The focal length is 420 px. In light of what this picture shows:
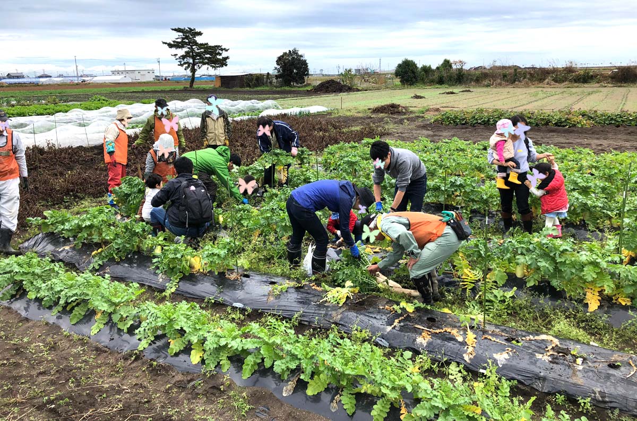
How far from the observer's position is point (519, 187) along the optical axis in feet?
17.2

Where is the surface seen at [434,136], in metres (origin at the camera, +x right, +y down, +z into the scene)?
(4.29, -2.75, 15.59)

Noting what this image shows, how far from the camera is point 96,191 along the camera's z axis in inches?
340

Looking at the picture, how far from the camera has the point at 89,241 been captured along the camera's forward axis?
5.60 meters

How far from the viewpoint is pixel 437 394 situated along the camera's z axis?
2.66m

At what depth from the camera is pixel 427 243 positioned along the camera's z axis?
3.88 m

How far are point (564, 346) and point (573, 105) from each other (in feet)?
76.5

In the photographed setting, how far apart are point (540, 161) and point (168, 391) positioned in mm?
5619

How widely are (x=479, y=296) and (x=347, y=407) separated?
1972 mm

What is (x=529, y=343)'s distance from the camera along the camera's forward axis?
3279 millimetres

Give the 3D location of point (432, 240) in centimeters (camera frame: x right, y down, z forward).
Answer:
(105, 27, 388)

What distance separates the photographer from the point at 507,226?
18.8 ft

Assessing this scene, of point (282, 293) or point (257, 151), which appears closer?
point (282, 293)

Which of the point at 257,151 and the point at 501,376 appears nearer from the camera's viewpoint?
the point at 501,376

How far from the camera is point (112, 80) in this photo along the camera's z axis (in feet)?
262

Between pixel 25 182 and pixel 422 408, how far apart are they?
21.1 feet

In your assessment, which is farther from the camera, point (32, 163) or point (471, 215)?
point (32, 163)

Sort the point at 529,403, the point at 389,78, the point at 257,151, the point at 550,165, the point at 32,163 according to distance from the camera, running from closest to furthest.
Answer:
1. the point at 529,403
2. the point at 550,165
3. the point at 32,163
4. the point at 257,151
5. the point at 389,78

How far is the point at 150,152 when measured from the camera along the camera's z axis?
22.4 feet

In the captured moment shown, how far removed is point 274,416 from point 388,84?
159 ft

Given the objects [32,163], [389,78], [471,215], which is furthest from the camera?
[389,78]

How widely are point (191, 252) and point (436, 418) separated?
3002 mm

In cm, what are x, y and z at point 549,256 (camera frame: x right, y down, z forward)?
(221, 44, 402)
